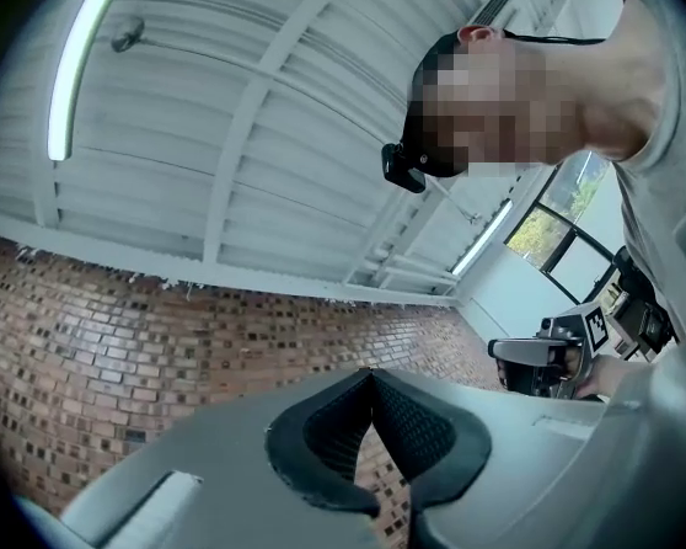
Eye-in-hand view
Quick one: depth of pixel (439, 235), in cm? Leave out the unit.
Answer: 209.1
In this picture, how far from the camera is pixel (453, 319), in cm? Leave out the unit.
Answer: 243.7
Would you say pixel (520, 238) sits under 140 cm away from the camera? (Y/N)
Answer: N
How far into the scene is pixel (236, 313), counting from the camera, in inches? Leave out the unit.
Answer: 42.8
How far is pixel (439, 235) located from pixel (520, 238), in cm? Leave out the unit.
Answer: 167.5
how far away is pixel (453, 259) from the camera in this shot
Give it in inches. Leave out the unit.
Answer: 99.4
